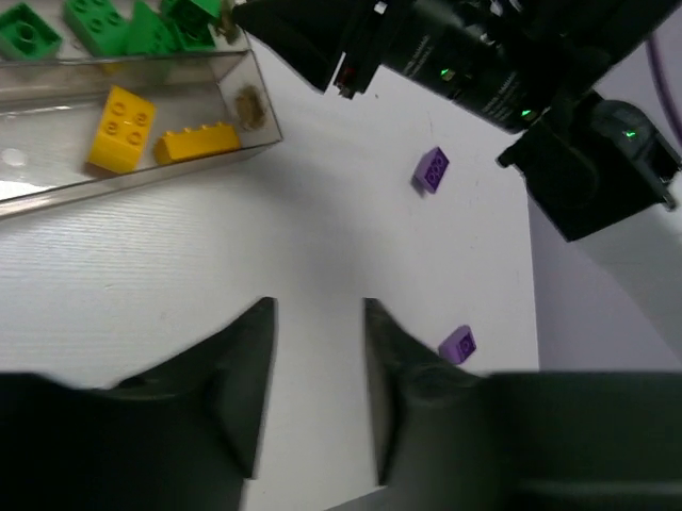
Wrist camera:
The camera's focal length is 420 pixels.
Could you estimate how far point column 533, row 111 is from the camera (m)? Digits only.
0.26
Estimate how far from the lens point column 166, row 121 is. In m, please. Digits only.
0.37
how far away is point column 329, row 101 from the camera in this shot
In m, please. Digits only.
0.49
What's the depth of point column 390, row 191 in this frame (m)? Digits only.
0.54
